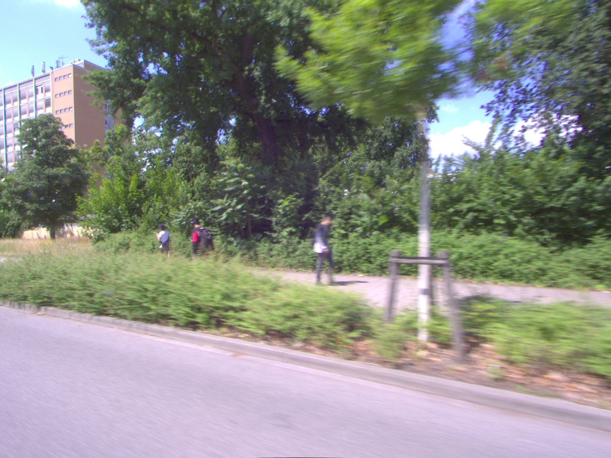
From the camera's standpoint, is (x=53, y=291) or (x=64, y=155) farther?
(x=64, y=155)

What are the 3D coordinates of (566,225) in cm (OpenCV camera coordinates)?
(634, -7, 927)

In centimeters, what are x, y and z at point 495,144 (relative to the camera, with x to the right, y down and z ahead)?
(560, -239, 1122)

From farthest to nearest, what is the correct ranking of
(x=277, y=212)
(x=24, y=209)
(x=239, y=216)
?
1. (x=24, y=209)
2. (x=277, y=212)
3. (x=239, y=216)

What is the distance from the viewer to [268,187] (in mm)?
15447

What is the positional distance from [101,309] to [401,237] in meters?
7.98

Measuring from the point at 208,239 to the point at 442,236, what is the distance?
618 cm

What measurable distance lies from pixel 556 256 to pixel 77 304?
35.1 ft

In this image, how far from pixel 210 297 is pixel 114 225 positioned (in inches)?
755

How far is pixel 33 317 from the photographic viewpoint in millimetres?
6934

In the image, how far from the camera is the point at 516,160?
10065mm

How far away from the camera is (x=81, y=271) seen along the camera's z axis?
7287 millimetres

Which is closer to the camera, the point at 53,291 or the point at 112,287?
the point at 112,287

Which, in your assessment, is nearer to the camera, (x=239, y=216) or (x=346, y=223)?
(x=346, y=223)

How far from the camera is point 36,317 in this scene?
6927 mm

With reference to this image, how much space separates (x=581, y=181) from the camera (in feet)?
32.6

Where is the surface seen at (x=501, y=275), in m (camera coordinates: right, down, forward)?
(4.72, 1.08, 9.15)

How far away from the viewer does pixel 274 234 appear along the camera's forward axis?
13715 mm

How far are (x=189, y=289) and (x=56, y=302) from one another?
3895 millimetres

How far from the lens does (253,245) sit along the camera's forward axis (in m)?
13.3

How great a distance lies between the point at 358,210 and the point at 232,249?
4705 millimetres

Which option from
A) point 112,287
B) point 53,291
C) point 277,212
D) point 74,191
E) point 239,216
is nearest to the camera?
point 112,287

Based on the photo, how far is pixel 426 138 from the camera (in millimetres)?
4483
